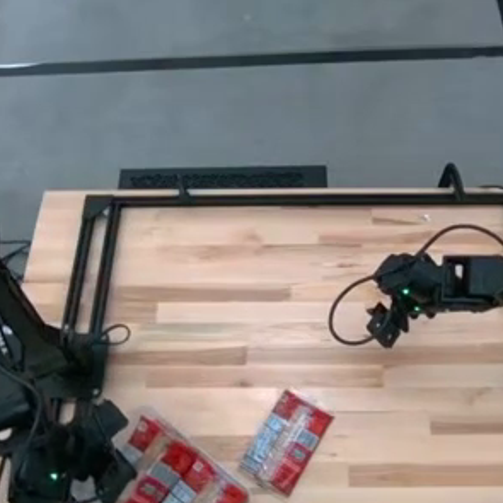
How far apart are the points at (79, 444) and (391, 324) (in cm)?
50.4
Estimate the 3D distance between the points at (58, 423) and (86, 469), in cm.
8.1
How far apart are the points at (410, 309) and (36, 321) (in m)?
0.600
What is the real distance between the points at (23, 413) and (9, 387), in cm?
3.7
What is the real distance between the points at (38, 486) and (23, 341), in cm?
28.0
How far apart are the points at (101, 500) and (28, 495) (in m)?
0.099
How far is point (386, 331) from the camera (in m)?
0.889
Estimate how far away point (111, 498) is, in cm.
74.4
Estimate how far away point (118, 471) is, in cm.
74.8
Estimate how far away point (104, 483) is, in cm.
74.8
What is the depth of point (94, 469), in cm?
78.6
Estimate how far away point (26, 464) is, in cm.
67.1
